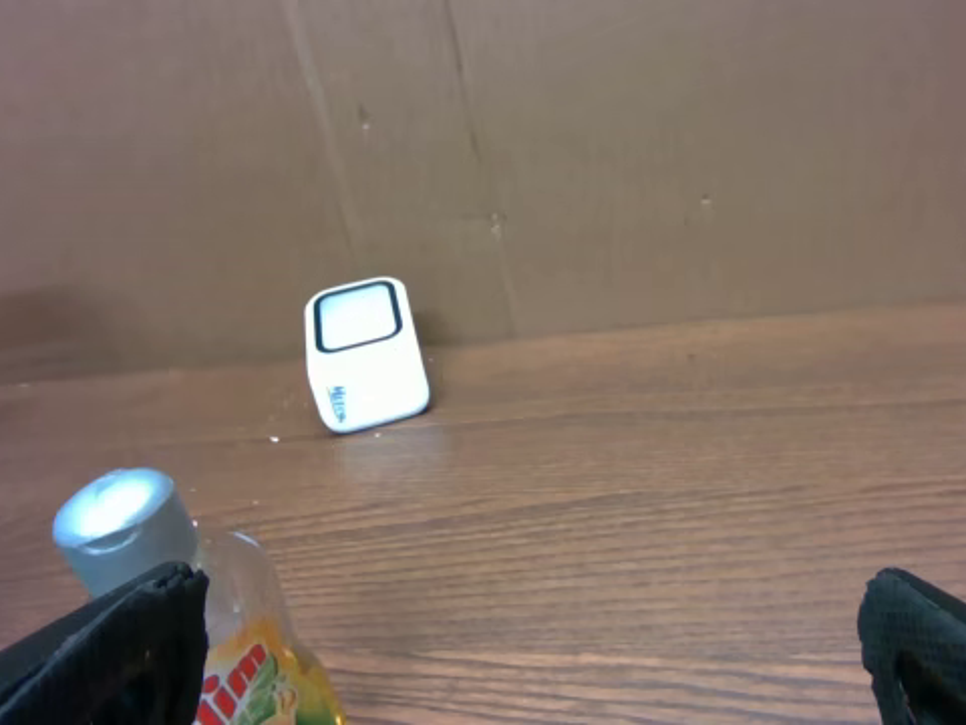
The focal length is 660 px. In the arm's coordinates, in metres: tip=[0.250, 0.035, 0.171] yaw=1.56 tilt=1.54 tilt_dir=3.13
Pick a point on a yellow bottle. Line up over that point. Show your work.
Yellow bottle: pixel (123, 524)
Going straight down, the gripper lands: below the picture
Offset right in the picture ≈ -0.123 m
Offset up in the picture ≈ 0.069 m
Picture right, in the arm's axes = (cos(yaw), sin(yaw)) = (cos(1.56), sin(1.56)) = (0.011, 1.000)
Picture up, in the arm's axes = (-sin(yaw), cos(yaw)) = (-1.000, 0.011)
Move = offset right · picture right + offset up · picture up = -0.123 · (0.011, 1.000) + 0.069 · (-1.000, 0.011) = (-0.070, -0.122) m
New position = tip + move = (0.250, 0.035) + (-0.070, -0.122) = (0.180, -0.087) m
Distance to move = √((-0.070)² + (-0.122)²) = 0.141 m
Lined up before moving (within 0.02 m)? 0.141 ≥ 0.02, so no
